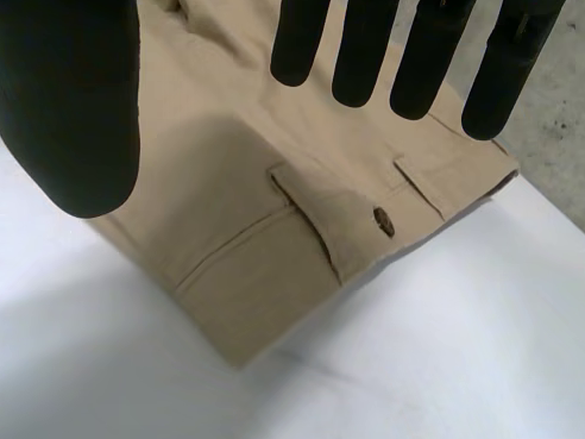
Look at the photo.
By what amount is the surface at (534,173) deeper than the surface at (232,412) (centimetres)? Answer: 42.8
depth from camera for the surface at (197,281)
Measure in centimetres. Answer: 19.1
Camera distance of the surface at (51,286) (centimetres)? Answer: 16.4
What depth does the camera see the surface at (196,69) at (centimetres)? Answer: 28.6
